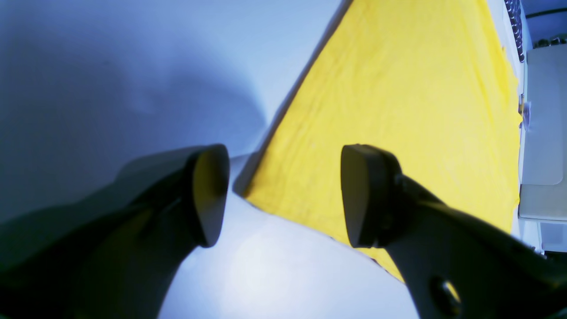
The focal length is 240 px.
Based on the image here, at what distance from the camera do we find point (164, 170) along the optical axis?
0.104 metres

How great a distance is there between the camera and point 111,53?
92 mm

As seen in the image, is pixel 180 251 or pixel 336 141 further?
pixel 336 141

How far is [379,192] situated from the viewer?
7.6cm

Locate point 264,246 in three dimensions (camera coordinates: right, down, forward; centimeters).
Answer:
(-1.3, 4.7, 13.4)

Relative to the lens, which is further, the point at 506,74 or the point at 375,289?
the point at 506,74

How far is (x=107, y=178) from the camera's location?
93mm

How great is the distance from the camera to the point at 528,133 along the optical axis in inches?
19.89

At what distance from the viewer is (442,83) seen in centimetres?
25.3

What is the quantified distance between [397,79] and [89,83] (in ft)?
0.676

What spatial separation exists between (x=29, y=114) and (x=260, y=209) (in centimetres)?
9.9

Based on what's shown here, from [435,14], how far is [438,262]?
273 millimetres

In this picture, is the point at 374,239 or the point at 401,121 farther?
the point at 401,121

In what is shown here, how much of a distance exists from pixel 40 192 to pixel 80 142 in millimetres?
21

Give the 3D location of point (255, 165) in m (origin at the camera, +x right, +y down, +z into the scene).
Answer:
(-0.017, 0.002, 0.129)

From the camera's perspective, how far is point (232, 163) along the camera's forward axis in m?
0.122

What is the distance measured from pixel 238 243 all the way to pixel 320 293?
0.073m

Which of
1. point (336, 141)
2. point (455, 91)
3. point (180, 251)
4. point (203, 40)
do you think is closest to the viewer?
point (180, 251)

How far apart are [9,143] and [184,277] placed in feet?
0.265

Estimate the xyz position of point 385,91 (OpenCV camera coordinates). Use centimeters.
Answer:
(7.9, -5.7, 19.5)

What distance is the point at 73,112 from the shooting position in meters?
0.086

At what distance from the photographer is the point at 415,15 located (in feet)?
0.715

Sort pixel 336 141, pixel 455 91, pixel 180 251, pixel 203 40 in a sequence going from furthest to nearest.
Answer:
1. pixel 455 91
2. pixel 336 141
3. pixel 203 40
4. pixel 180 251
